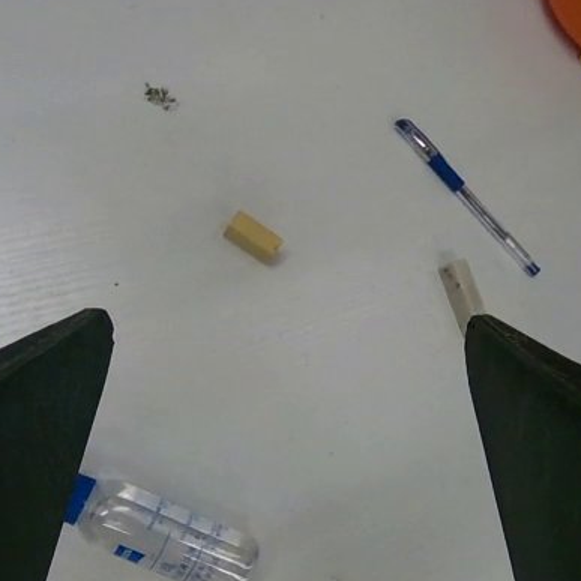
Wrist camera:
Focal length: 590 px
Question: How much approach distance remains between the fingertips and the pen @ (413, 135)?
Answer: About 25.2 cm

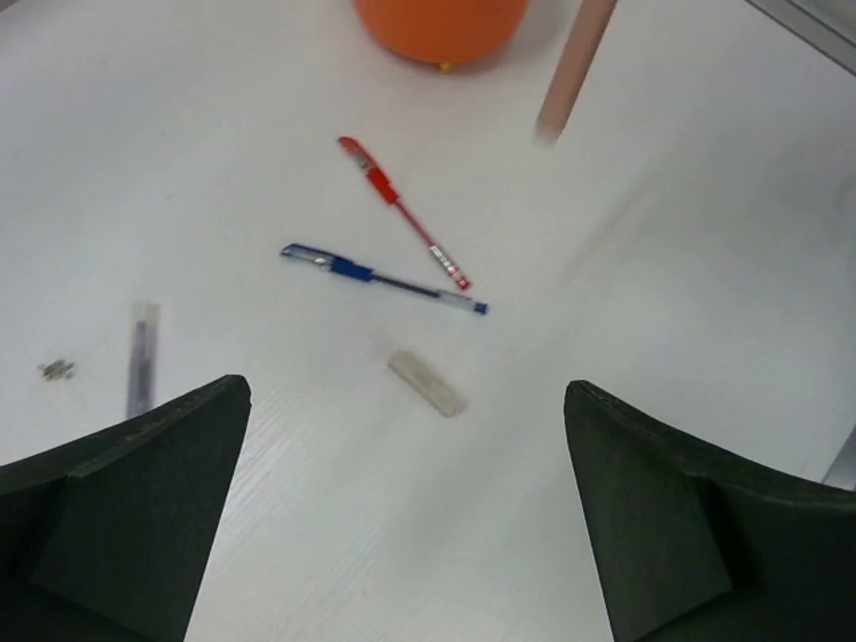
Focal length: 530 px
Question: How much approach distance remains between the fingertips and the blue pen @ (323, 260)?
Answer: About 18.7 cm

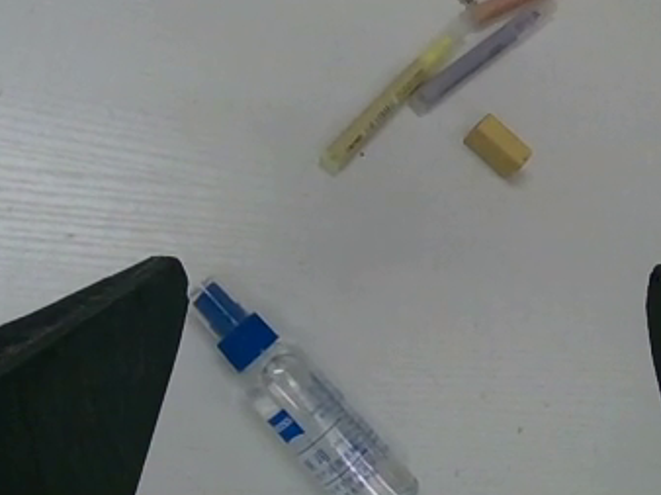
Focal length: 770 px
Question: How much approach distance remains between the fingertips and the yellow highlighter @ (437, 53)?
Answer: About 24.8 cm

